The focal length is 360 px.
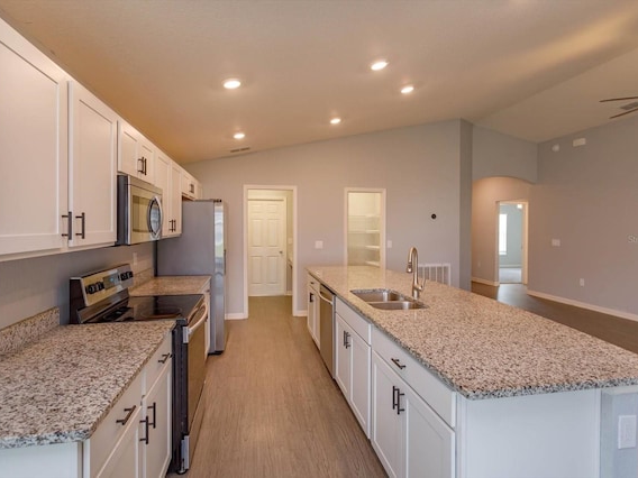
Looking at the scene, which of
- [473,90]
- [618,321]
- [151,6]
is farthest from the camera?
[618,321]

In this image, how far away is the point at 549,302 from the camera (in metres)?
6.94

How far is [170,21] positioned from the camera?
5.96 ft

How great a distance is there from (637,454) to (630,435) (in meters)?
0.07

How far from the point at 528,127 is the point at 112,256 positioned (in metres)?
6.93

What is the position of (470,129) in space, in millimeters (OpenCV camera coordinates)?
(2758, -2003, 6630)

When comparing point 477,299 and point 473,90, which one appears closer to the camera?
point 477,299

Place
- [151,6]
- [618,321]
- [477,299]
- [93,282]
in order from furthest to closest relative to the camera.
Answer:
[618,321], [477,299], [93,282], [151,6]

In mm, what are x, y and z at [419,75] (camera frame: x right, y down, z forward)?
(998, -1627, 3597)

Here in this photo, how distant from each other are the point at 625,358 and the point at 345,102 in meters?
3.30

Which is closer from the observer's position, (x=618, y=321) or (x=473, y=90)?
(x=473, y=90)

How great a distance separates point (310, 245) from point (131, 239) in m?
3.94

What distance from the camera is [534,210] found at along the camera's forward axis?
7.55 metres

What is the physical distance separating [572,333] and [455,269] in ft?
15.3

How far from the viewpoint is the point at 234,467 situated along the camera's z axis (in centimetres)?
214

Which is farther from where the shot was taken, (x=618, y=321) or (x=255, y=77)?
(x=618, y=321)

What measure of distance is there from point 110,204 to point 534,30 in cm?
347

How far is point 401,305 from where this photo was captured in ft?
8.95

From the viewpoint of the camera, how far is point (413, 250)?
280cm

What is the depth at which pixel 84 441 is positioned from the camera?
3.27ft

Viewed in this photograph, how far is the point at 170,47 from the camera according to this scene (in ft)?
6.73

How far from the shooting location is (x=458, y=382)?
122 centimetres

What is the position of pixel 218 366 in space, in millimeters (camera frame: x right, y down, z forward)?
(-1035, 1311, 3671)
